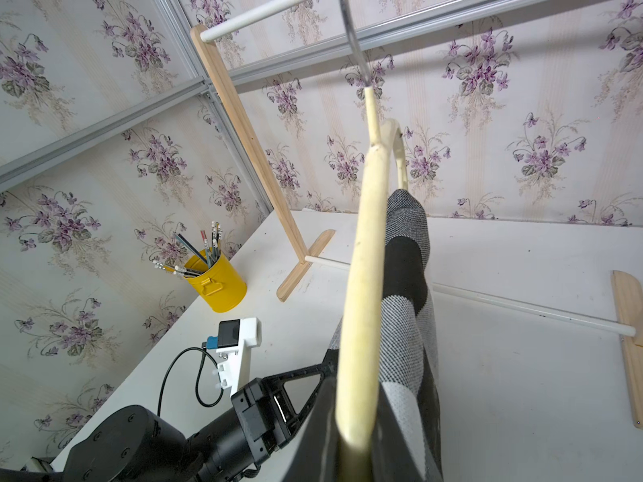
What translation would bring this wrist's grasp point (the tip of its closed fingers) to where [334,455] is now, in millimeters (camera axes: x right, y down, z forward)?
(-7, -3, -30)

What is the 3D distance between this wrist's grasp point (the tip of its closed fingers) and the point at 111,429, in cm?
25.7

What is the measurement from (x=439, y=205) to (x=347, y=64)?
0.371 metres

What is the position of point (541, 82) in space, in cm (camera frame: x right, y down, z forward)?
(37.9, -25.4, 42.9)

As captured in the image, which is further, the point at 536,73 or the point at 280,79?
the point at 280,79

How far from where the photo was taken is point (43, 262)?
55.3 centimetres

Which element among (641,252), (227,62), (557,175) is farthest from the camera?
(227,62)

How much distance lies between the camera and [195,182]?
2.520ft

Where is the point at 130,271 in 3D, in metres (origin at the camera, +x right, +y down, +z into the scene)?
(-0.434, 0.065, 0.666)

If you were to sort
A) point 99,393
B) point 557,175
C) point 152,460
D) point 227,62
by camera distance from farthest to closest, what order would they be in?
point 227,62
point 99,393
point 557,175
point 152,460

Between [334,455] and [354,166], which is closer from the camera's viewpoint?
[334,455]

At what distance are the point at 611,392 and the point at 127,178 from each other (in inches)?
36.00

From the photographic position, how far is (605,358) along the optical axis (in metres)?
0.330

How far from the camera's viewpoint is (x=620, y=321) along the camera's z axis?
34.7 centimetres

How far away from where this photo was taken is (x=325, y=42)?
522 mm

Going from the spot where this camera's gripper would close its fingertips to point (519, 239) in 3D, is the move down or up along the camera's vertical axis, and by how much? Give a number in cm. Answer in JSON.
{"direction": "up", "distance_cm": 5.4}

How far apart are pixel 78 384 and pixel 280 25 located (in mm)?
816

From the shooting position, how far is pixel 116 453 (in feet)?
0.747

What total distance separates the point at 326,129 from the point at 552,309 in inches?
23.22

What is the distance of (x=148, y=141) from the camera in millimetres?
672

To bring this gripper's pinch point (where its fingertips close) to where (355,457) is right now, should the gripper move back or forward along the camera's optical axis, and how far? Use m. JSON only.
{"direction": "back", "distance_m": 0.031}

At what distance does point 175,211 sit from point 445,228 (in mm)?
675

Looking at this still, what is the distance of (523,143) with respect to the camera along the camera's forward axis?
493 mm

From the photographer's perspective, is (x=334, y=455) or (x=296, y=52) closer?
(x=334, y=455)

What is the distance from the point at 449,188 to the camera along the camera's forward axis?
620 millimetres

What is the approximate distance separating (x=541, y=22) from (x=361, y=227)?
1.762 feet

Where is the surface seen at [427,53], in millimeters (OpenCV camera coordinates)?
(201, -329, 490)
